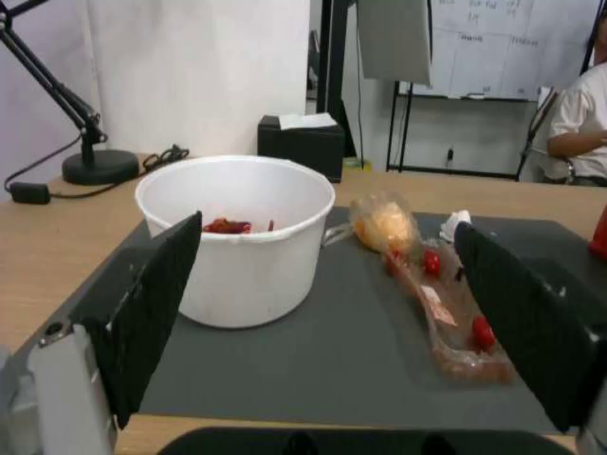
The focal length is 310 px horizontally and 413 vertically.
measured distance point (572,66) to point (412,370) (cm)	344
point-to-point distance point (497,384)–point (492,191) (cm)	59
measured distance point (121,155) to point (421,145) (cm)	283
